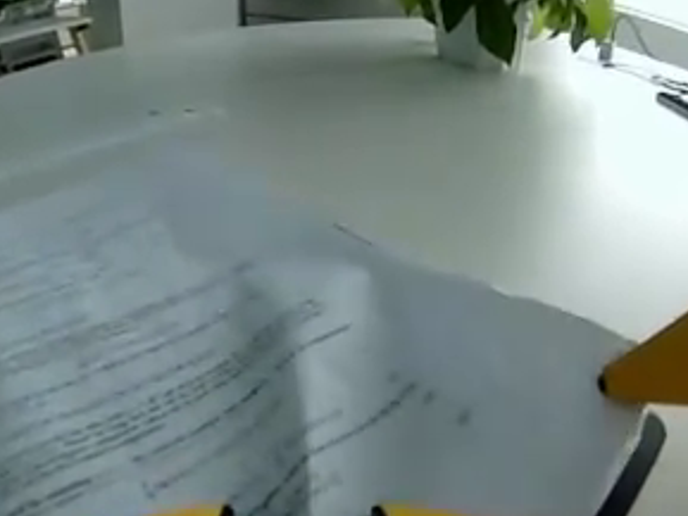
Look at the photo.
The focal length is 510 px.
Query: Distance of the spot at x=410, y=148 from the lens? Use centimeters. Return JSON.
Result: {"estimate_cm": 37.1}
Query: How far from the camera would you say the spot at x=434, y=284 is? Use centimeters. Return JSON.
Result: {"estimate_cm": 20.8}
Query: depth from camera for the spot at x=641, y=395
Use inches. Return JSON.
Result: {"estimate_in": 4.3}
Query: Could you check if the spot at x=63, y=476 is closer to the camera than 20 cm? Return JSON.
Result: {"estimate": true}
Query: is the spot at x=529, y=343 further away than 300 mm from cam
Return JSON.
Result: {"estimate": false}
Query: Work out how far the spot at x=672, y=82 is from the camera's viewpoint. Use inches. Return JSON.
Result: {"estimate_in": 36.6}
